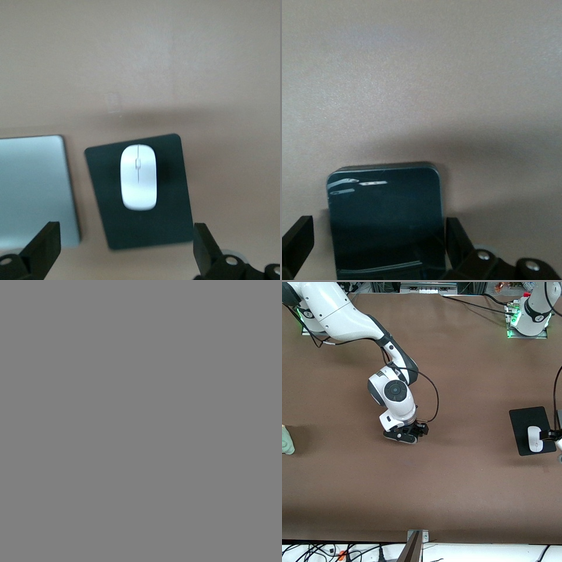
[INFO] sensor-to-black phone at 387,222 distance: 0.14 m
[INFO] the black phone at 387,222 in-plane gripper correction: right 0.00 m, then up 0.01 m
